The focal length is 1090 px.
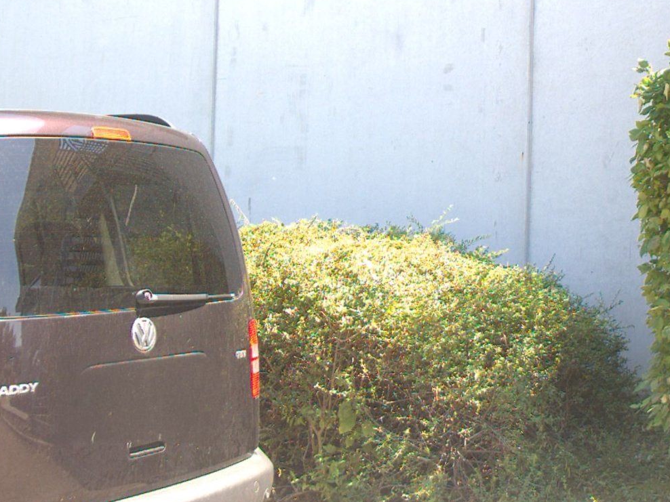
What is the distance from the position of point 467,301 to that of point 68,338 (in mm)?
2162

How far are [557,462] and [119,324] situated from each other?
229 centimetres

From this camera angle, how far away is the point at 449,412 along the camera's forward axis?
5.08 meters

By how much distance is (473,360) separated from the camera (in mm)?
5074

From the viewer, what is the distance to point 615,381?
6.22 metres

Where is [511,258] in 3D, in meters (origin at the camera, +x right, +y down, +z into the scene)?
(1.21, 0.05, 7.42)

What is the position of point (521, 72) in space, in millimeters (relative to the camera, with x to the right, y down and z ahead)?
(1271, -1155, 7352)

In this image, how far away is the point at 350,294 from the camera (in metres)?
5.15

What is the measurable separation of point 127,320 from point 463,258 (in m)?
3.20

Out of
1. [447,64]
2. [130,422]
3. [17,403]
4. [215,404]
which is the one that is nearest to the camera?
[17,403]

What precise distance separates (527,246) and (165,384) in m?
4.01

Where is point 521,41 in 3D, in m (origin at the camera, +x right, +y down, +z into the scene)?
(1.27, -1.36, 7.36)

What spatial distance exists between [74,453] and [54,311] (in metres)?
0.46

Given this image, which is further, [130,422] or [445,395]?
[445,395]

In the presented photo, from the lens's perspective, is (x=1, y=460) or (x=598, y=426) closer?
(x=1, y=460)

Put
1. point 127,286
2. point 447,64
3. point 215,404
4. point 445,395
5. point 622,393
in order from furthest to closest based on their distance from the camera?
point 447,64 → point 622,393 → point 445,395 → point 127,286 → point 215,404

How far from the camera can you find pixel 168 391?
387 centimetres

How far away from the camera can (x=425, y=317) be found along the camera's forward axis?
16.7 feet

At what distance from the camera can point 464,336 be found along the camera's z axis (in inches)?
200

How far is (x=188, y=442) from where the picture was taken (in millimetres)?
3887

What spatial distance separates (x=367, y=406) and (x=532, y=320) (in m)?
1.20

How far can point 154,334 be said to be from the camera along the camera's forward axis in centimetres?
383

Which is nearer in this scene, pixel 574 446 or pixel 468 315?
pixel 468 315
